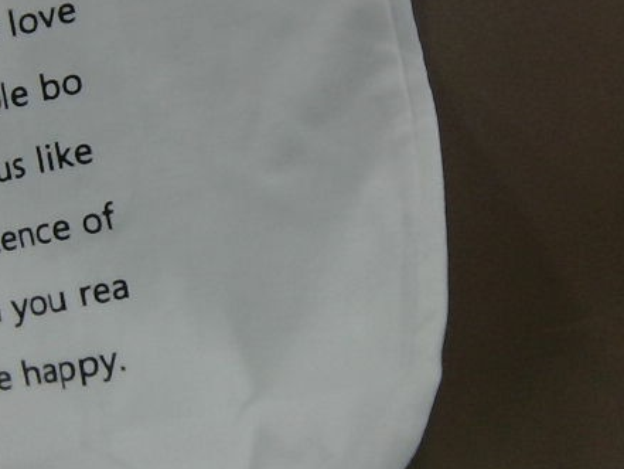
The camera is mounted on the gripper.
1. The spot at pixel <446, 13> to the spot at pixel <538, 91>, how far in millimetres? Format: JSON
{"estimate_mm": 35}
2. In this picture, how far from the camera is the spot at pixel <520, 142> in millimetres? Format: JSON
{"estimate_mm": 193}
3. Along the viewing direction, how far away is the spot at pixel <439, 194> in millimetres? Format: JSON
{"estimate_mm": 194}
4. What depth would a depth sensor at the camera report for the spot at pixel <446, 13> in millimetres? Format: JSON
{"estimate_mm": 193}
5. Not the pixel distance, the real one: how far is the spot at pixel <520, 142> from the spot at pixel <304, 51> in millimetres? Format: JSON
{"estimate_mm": 69}
